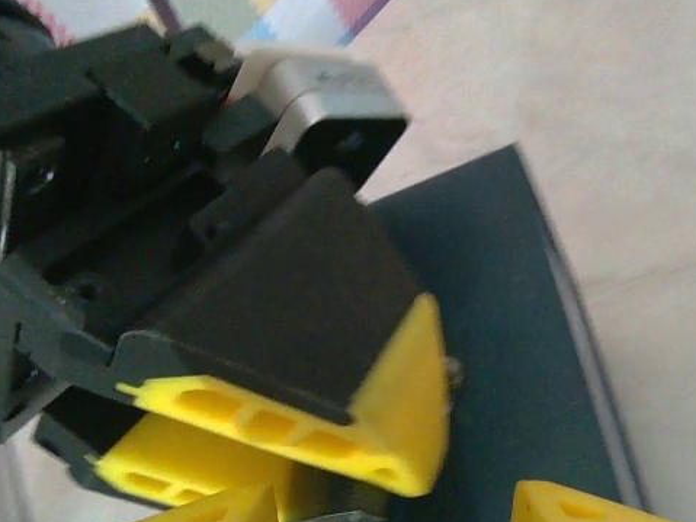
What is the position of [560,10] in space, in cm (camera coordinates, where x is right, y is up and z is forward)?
(18.6, 21.8, 49.9)

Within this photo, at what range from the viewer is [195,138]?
11.1 cm

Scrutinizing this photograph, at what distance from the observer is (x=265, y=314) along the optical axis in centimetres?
9.7

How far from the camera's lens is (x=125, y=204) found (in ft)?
0.337

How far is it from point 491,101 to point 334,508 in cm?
42.2

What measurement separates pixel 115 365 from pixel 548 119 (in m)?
0.398

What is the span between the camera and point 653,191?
1.088 feet

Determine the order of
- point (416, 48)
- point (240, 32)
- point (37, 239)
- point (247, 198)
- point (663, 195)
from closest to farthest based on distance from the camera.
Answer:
point (37, 239) → point (247, 198) → point (663, 195) → point (416, 48) → point (240, 32)

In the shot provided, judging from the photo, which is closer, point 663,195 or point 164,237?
point 164,237

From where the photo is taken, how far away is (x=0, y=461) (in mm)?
559

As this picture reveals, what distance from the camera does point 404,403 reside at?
0.350ft

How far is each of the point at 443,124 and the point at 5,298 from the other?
17.35 inches

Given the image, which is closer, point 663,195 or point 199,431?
point 199,431

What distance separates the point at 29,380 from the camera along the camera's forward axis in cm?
11.4

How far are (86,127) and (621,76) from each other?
1.343 feet

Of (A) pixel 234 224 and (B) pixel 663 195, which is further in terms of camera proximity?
(B) pixel 663 195

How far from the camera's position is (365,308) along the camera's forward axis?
10.9 centimetres

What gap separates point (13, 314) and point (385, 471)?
0.233 feet

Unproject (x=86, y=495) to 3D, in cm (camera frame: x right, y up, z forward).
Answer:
(-20.9, -18.8, 45.6)

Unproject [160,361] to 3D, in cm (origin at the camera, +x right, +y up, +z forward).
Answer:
(-2.9, -1.5, 8.8)

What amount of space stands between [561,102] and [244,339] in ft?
1.310

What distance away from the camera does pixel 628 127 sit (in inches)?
14.71

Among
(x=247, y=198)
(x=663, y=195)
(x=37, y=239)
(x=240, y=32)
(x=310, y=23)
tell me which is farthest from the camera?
(x=310, y=23)
